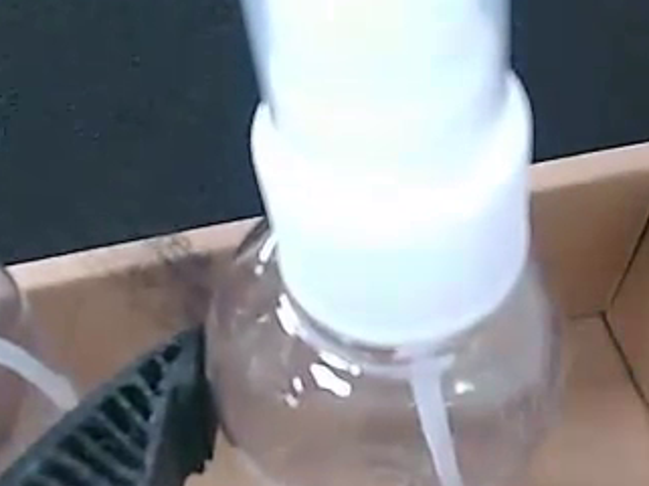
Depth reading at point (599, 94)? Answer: The camera is 22 centimeters from point (599, 94).
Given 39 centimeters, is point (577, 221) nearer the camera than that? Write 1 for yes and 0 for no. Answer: 1
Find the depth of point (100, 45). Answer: It's roughly 22 centimeters from the lens.
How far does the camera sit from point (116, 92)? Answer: 22 centimeters or so.
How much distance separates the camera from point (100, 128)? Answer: Close to 21 centimeters.
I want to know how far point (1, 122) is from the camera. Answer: I'd say 21 centimeters.
